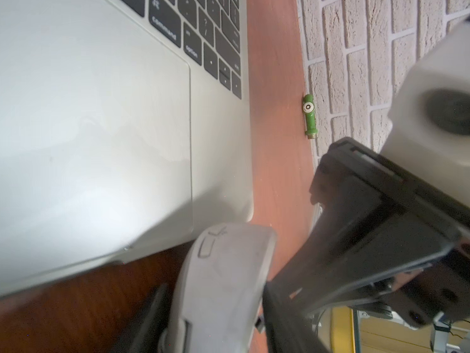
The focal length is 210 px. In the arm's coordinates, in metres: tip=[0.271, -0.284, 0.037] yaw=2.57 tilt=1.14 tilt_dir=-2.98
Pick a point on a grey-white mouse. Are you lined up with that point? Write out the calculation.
Grey-white mouse: pixel (224, 286)
Going straight down, the gripper lands at: (176, 281)
Error right in the image ≈ -0.014 m (measured parallel to the ground, though from here the point appears right of the landing spot)
Error up in the image ≈ 0.007 m (measured parallel to the ground, though from here the point appears below the landing spot)
Image right, in the arm's axes = (cos(yaw), sin(yaw)) = (cos(2.57), sin(2.57)) = (-0.841, 0.541)
Image up, in the arm's axes = (-sin(yaw), cos(yaw)) = (-0.541, -0.841)
Move = error right × image right + error up × image up = -0.014 × (-0.841, 0.541) + 0.007 × (-0.541, -0.841) = (0.008, -0.013) m
Target = tip + move = (0.271, -0.284) + (0.008, -0.013) = (0.279, -0.297) m
Distance to move = √(0.008² + (-0.013)²) = 0.015 m
Lined up (within 0.02 m)? 0.015 < 0.02, so yes
